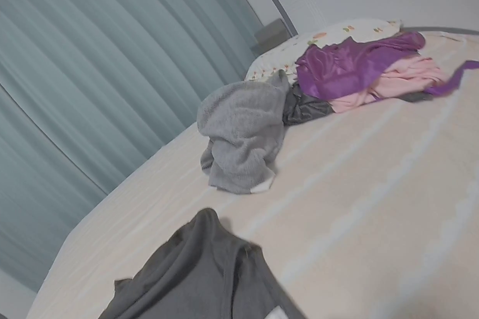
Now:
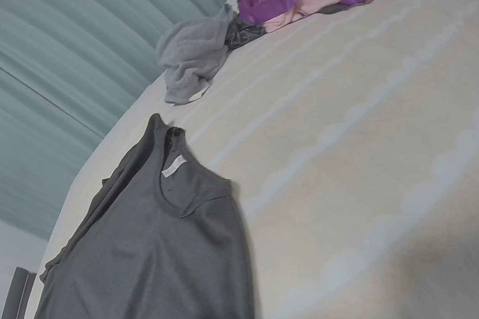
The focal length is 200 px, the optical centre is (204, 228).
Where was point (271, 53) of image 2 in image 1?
[367, 148]
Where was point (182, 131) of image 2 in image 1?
[258, 250]
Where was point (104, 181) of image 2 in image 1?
[119, 283]
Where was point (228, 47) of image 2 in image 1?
[284, 122]
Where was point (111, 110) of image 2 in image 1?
[117, 165]
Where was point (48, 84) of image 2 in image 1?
[57, 127]
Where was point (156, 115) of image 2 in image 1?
[210, 211]
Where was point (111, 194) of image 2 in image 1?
[133, 316]
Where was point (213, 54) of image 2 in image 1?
[271, 130]
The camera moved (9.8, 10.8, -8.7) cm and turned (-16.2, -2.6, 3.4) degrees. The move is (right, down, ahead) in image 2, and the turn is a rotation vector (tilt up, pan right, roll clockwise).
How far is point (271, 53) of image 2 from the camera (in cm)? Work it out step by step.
Match in image 1: (367, 148)
Lens distortion: too large to triangulate
Estimated depth ≈ 23.4 cm
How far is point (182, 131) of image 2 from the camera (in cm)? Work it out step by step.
Match in image 1: (258, 250)
Lens distortion: too large to triangulate
Estimated depth ≈ 27.9 cm
